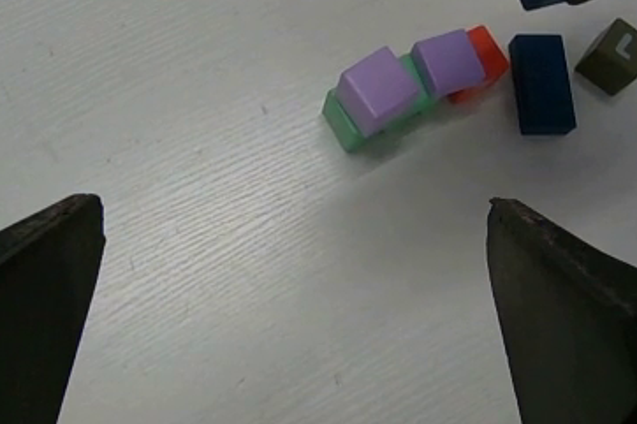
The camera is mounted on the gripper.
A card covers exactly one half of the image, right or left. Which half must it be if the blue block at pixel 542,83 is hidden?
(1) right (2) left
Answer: (1)
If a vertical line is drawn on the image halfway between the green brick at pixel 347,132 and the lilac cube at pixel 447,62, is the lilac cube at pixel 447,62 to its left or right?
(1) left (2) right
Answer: (2)
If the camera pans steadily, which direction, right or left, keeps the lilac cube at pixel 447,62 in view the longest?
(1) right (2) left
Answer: (1)
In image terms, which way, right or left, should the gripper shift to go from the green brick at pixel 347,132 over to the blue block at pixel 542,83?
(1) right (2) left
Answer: (1)
